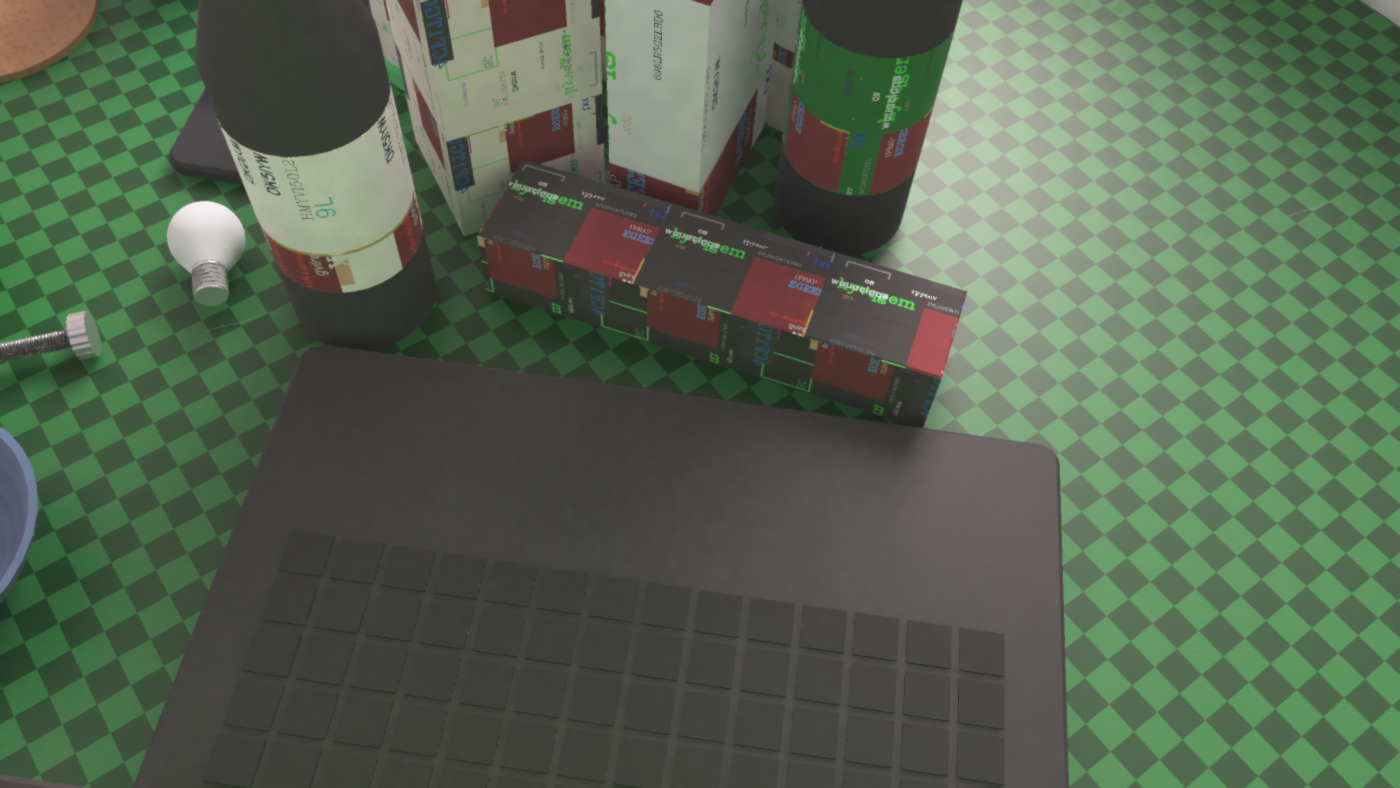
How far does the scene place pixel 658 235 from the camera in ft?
1.624

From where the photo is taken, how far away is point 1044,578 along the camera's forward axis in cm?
44.9

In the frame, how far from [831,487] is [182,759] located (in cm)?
24.7

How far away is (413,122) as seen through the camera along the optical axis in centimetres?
55.6

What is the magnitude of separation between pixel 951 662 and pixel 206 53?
0.324 meters

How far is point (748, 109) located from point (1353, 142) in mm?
307

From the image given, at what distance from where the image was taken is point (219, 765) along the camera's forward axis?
398 millimetres

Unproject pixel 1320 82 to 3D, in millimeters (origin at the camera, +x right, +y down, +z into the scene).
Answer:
(318, -160, 619)

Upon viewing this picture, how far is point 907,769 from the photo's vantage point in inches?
16.03

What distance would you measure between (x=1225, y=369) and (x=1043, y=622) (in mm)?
159

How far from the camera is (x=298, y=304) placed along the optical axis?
1.607 feet

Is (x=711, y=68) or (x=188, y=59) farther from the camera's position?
(x=188, y=59)

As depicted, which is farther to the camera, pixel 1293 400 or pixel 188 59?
pixel 188 59

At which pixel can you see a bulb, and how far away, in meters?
(207, 248), 0.500 meters

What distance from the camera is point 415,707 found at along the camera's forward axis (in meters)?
0.411

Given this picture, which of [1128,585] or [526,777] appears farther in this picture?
[1128,585]

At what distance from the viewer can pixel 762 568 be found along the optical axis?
0.446 m

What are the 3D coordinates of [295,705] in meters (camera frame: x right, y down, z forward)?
(-0.137, 0.106, 0.410)
